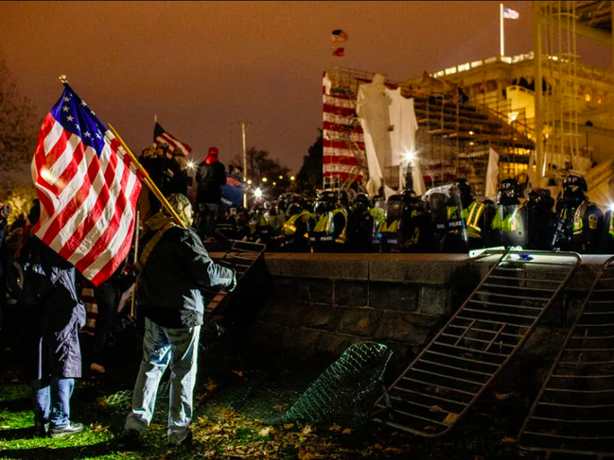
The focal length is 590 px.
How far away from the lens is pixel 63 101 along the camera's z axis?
5.78 meters

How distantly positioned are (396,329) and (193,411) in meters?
2.65

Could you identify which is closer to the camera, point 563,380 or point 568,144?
point 563,380

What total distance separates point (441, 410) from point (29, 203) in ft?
170

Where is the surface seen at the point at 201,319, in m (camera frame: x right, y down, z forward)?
(-1.00, 0.85, 5.59)

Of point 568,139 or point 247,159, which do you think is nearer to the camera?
point 568,139

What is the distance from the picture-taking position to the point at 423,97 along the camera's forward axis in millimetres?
35796

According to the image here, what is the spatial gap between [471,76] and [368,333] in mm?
44626

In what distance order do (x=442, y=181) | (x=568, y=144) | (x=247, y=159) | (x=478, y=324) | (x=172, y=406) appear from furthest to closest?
(x=247, y=159), (x=442, y=181), (x=568, y=144), (x=478, y=324), (x=172, y=406)

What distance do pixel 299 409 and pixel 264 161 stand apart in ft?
211

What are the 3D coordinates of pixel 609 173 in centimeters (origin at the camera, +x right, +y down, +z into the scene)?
(1131, -212, 2247)

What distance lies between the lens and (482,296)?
694 centimetres

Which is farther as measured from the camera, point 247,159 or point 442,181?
point 247,159

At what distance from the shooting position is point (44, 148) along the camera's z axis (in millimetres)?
5643

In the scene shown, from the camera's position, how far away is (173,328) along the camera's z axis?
17.9ft

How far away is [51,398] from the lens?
6097 mm

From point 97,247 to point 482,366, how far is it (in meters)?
4.32

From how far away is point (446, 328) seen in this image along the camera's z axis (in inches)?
249

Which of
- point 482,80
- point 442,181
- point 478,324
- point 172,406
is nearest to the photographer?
point 172,406

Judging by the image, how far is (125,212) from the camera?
596 centimetres

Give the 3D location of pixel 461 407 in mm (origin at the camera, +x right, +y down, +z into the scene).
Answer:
(1600, 1846, 6207)

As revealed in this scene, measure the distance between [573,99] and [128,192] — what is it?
21.1 m

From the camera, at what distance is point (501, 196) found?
975cm
